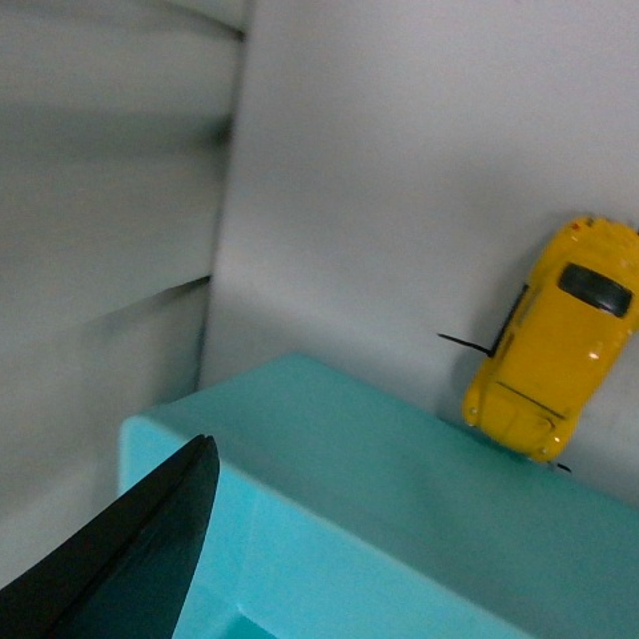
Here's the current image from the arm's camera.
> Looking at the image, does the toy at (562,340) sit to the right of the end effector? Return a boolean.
True
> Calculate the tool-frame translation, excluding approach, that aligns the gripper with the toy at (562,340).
Right 5.8 centimetres / down 2.9 centimetres.
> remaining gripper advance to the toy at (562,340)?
~8.4 centimetres.
